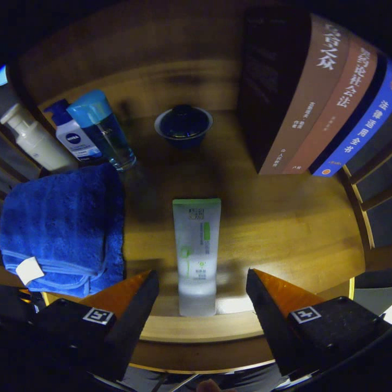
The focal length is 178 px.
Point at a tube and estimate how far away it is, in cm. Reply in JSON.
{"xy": [197, 255], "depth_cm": 18.2}
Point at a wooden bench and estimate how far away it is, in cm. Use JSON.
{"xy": [287, 228], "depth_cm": 20.0}
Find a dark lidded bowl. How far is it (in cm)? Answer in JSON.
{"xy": [184, 125], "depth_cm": 20.5}
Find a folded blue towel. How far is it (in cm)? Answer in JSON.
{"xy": [63, 226], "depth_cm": 13.8}
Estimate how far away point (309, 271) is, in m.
0.177
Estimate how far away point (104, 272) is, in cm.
15.2
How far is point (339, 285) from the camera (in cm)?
16.3
